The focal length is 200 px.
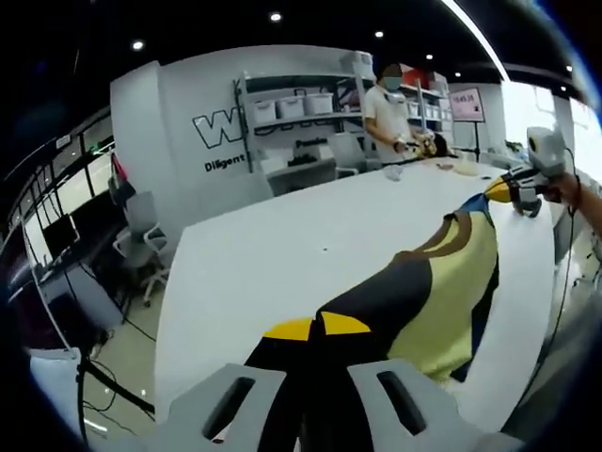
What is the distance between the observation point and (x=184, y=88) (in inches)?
68.76

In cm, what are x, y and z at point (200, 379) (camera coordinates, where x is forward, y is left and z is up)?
(22.7, 17.8, -26.1)

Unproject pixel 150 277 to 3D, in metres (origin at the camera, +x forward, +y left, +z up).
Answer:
(1.536, 1.578, -0.521)

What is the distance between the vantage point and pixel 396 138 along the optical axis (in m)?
1.261

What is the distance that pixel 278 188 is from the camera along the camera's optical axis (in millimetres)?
2610

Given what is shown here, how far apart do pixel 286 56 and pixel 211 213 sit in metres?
2.673

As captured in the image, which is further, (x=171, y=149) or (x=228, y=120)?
(x=228, y=120)

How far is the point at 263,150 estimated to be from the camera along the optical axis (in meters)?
2.212

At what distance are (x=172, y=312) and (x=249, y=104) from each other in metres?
1.963

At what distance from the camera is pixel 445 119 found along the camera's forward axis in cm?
313.9

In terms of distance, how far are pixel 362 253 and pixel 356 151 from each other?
1.885 m

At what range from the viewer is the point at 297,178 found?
8.711 feet

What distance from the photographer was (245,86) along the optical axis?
1.585 meters

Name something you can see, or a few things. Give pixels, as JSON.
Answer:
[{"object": "garment", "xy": [433, 292]}]

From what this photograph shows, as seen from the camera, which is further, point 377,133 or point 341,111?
point 341,111

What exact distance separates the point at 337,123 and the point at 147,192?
2796mm

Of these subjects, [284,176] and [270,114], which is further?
[284,176]

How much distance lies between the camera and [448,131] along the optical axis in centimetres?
336.2
